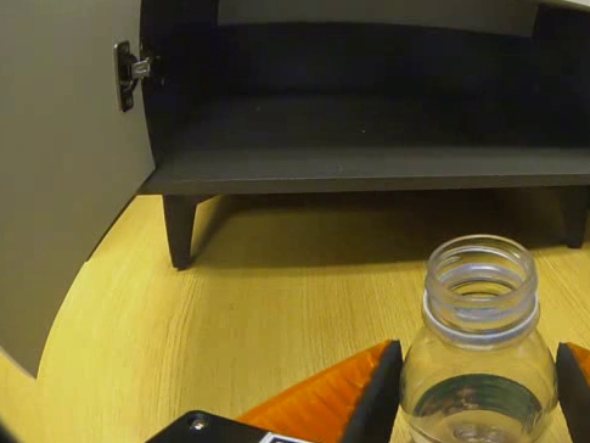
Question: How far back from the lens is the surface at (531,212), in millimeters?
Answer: 416 mm, roughly.

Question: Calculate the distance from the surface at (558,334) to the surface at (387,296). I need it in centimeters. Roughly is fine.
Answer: Straight line: 16 cm.

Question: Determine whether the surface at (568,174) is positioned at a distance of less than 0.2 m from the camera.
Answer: no

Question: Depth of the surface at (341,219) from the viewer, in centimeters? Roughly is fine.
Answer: It's 46 cm away.

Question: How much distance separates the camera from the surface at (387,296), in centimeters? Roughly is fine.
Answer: Somewhere near 36 cm.

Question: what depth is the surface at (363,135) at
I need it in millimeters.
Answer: Depth: 376 mm.

